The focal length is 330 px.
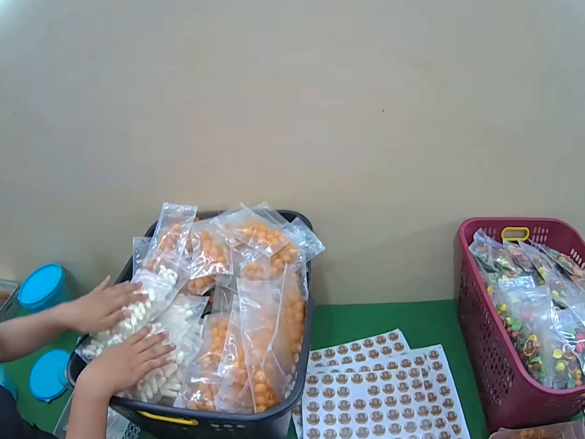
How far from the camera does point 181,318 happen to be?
577mm

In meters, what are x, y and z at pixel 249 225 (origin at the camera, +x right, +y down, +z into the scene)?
(-0.095, 0.013, 0.720)

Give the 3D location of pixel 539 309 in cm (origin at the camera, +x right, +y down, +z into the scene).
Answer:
(49.3, 16.5, 49.6)

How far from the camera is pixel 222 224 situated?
2.309 ft

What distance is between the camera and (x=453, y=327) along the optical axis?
2.901 ft

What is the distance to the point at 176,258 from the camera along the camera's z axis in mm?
699

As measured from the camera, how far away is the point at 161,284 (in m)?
0.636

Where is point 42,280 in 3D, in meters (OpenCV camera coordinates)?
(-0.881, 0.179, 0.882)

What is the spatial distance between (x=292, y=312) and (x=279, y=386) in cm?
15.1

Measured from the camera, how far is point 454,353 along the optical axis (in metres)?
0.798

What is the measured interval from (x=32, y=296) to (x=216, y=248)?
76.6cm

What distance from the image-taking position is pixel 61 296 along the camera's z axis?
89.9cm

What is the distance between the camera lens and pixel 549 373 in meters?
0.391

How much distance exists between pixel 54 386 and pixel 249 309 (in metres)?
0.743

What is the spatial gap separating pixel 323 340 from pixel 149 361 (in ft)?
1.940

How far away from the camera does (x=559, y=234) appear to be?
757 millimetres
